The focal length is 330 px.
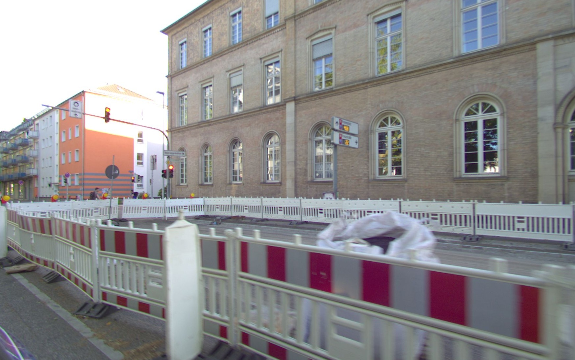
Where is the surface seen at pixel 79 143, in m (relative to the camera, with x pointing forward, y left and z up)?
(36.75, 23.99, 4.14)

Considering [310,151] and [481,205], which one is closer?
[481,205]

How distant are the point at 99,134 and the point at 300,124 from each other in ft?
98.7

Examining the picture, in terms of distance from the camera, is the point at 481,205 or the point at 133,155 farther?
the point at 133,155

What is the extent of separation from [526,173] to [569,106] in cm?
218

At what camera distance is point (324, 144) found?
18618mm

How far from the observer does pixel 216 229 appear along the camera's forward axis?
13.8m

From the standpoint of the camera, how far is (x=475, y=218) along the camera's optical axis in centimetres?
967

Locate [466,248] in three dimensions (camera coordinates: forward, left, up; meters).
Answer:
(9.09, -4.85, -1.81)

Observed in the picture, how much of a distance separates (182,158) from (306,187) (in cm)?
1205

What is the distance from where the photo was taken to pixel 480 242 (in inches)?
357

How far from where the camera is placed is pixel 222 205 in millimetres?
16977

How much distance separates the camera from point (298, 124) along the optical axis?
1653 cm

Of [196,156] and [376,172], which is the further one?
[196,156]

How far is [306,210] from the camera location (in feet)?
44.7

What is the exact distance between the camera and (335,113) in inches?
499

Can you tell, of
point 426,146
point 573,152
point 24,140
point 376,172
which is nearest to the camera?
point 573,152

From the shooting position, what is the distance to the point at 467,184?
1172cm

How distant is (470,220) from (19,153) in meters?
72.7

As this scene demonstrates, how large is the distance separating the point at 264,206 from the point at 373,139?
561cm

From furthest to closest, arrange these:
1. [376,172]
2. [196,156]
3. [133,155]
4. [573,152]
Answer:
[133,155] > [196,156] > [376,172] > [573,152]

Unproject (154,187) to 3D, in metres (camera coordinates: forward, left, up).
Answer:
(41.46, 17.22, -0.98)

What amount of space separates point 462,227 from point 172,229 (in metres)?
10.5
